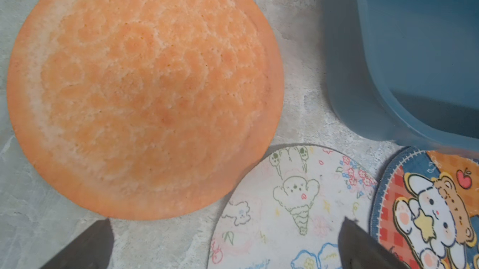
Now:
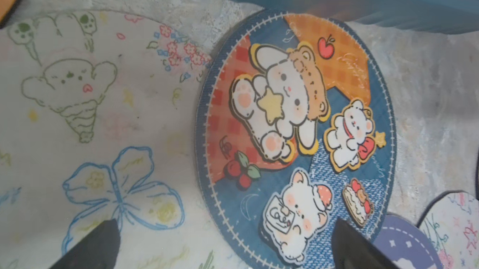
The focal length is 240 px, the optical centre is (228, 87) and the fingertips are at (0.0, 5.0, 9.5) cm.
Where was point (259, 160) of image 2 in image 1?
out of view
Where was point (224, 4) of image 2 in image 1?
[381, 141]
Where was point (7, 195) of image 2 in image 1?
[263, 264]
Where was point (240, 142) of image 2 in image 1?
[404, 253]
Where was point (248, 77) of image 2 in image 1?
[404, 199]
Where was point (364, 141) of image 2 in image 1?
out of view
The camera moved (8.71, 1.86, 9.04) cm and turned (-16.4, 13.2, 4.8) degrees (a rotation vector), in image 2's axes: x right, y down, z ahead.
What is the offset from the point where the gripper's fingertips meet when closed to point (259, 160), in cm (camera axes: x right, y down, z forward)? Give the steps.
Same point in image 1: out of view, so can't triangulate
Depth by eye ≈ 15.3 cm
Right of the camera ≈ 1.9 cm
Down from the camera ≈ 4.4 cm
From the fingertips = (right, down, depth) − fingertips = (1.9, 4.4, 15.3) − (0.0, 5.0, 9.5) = (1.9, -0.6, 5.8) cm
Between the fingers? no
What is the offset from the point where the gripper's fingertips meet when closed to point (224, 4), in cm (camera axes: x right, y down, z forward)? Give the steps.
Same point in image 1: (381, 141)
Lens distortion: small
Without the rotation = (381, 141) rotated by (16.4, -13.2, -4.8) degrees = (311, 60)
Disparity in x = 311 − 224 = 87 px
Pixels from centre = 311 − 228 = 83 px
Depth = (focal length × move right − pixels from centre × move ahead) / disparity = (240 × 8.71 − 83 × 9.04) / 87 = (2090.4 − 750.32) / 87 = 1340.08 / 87 = 15.4 cm
Right of the camera ≈ -0.3 cm
Down from the camera ≈ -5.0 cm
From the fingertips = (right, down, depth) − fingertips = (-0.3, -5.0, 15.4) − (0.0, 5.0, 9.5) = (-0.3, -10.0, 5.9) cm
Between the fingers? no
